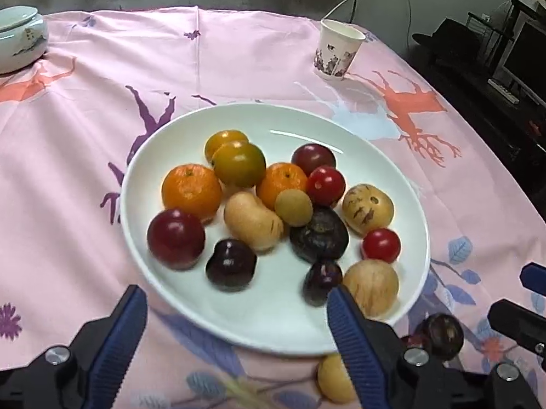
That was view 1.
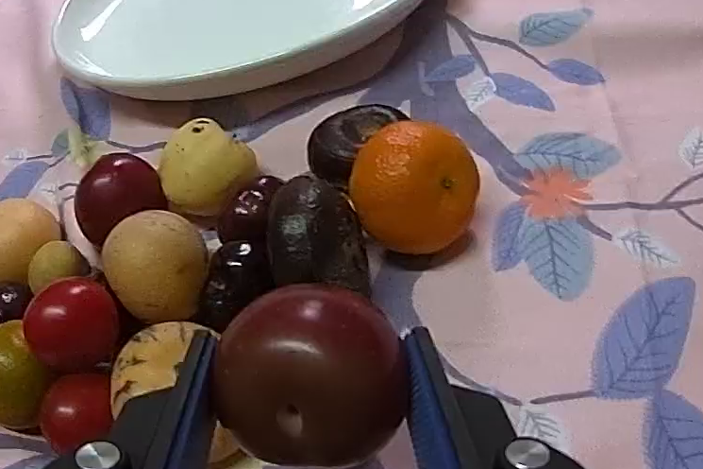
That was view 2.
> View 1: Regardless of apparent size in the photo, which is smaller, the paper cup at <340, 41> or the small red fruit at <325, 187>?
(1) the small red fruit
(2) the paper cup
1
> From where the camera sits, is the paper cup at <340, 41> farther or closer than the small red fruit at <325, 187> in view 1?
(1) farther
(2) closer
1
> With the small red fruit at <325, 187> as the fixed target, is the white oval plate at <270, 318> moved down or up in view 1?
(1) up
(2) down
1
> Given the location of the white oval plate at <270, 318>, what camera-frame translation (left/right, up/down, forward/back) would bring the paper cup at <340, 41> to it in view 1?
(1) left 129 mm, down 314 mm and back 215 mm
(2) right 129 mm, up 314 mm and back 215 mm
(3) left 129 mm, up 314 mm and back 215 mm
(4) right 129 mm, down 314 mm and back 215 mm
1
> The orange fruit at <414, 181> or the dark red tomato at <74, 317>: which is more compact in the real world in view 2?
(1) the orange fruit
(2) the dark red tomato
2
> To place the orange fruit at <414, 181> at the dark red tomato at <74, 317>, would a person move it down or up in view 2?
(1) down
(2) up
1
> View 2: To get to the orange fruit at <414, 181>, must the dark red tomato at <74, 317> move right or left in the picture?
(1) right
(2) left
1
